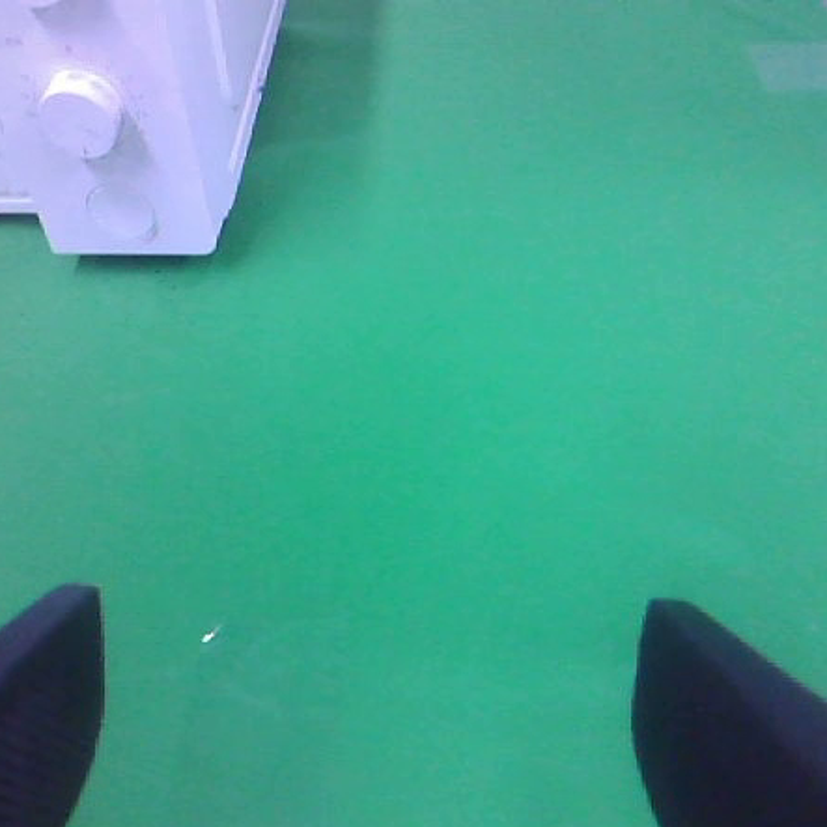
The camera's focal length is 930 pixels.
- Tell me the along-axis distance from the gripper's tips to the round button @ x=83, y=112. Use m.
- about 0.36 m
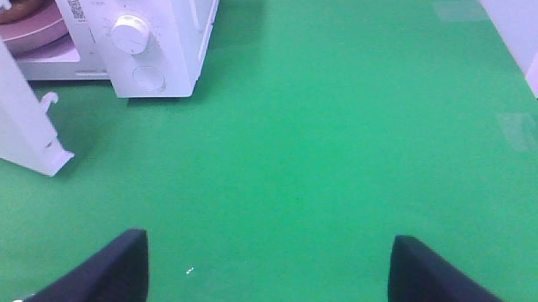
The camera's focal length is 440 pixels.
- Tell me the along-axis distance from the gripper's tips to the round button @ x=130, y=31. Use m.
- about 0.37 m
